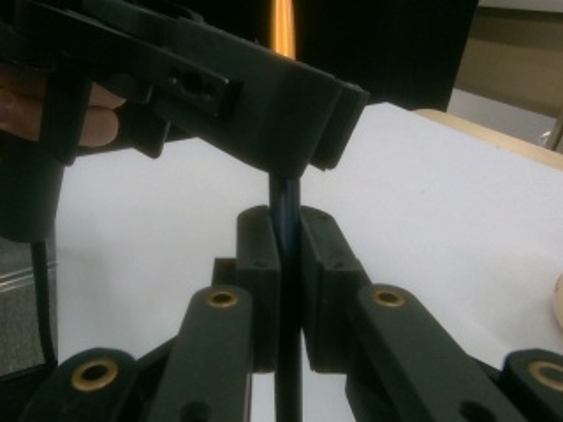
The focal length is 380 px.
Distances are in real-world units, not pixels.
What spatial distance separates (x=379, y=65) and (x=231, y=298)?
1.114m

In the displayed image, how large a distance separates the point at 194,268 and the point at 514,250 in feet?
0.803

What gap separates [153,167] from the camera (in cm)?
42.1

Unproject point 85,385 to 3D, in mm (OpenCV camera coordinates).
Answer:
(-27, 24, 51)

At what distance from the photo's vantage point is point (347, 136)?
0.363ft

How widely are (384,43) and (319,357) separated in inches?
43.61

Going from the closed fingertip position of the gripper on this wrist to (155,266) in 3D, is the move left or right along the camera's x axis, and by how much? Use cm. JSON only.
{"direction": "left", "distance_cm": 9.3}

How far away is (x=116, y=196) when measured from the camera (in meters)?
0.367

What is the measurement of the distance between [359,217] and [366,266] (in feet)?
0.217

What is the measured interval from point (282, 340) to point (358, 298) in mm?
25

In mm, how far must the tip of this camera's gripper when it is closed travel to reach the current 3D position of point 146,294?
177

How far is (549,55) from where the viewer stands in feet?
4.737

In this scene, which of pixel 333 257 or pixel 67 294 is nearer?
pixel 333 257

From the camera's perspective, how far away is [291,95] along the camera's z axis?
0.078 m

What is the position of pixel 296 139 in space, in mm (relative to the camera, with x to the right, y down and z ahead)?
(3, -15, 81)

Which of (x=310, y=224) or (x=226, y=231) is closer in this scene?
(x=310, y=224)

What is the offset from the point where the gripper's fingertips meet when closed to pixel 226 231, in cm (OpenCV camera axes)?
(-4.6, 1.1, 20.9)

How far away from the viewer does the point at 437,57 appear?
3.784ft

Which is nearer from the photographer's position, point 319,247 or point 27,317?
point 319,247

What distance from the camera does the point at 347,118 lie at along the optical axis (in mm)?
107

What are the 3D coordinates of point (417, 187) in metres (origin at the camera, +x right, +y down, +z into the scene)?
(0.134, -0.023, 0.392)

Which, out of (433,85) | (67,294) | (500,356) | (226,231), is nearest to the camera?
(500,356)

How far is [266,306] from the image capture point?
75mm

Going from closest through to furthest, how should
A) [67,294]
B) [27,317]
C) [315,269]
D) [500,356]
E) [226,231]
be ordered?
[315,269]
[500,356]
[67,294]
[226,231]
[27,317]

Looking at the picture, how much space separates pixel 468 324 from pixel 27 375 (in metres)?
0.385

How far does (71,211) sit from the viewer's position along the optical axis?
13.42 inches

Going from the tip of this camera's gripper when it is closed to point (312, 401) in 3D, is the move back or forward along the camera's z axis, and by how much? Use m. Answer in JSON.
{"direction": "forward", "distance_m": 0.084}
